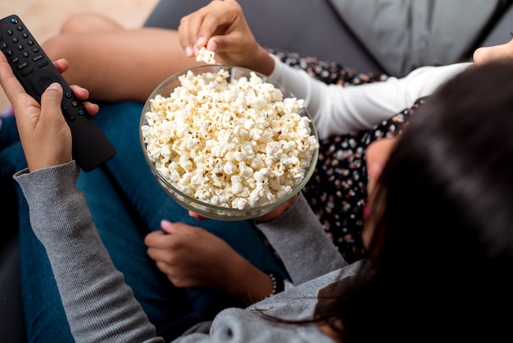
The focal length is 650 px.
Hey, how wide's the glass bowl? No need to be exact.
Answer: Somewhere near 220 mm.
